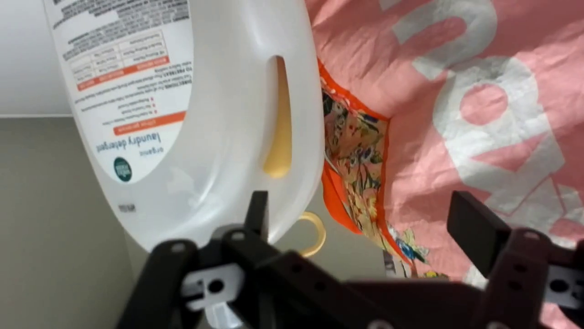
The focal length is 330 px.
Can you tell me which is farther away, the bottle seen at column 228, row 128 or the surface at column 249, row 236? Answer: bottle seen at column 228, row 128
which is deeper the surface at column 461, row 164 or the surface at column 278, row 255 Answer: surface at column 461, row 164
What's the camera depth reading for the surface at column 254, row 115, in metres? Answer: 0.206
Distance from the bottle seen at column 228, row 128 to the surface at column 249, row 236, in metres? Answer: 0.099
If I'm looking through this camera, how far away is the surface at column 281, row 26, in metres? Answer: 0.201
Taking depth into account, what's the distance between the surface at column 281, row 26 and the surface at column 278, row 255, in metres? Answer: 0.151
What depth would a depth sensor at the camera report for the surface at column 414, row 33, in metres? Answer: 0.193
